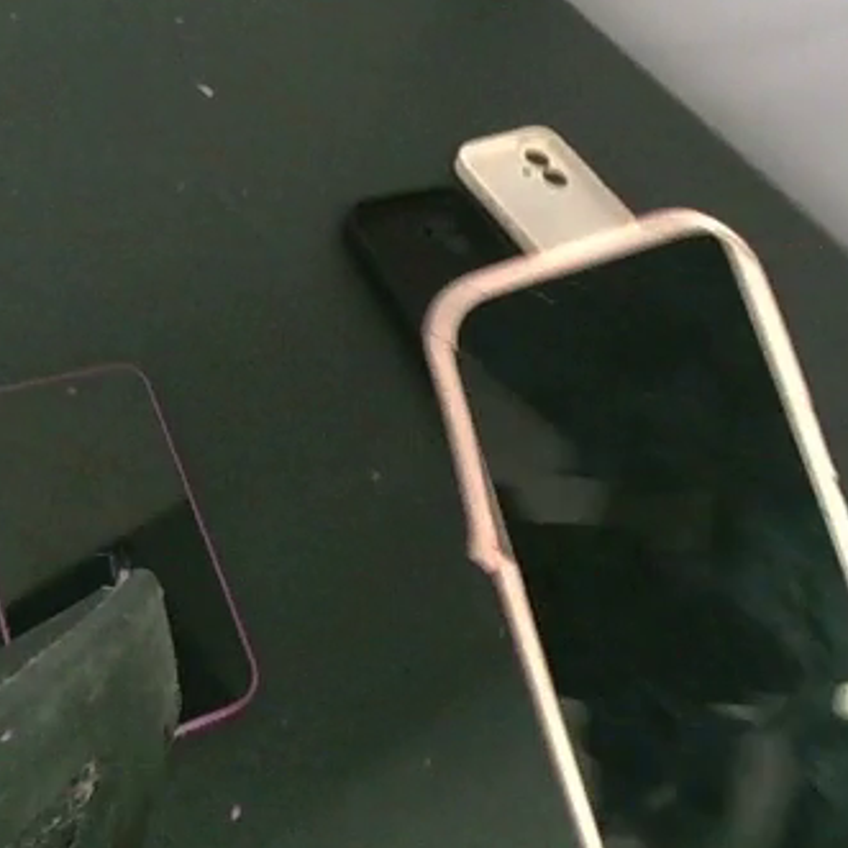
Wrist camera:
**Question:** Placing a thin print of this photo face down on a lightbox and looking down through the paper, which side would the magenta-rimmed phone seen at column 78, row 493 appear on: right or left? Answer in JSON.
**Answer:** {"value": "right"}

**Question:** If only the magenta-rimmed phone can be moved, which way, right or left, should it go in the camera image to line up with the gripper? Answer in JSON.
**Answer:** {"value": "right"}

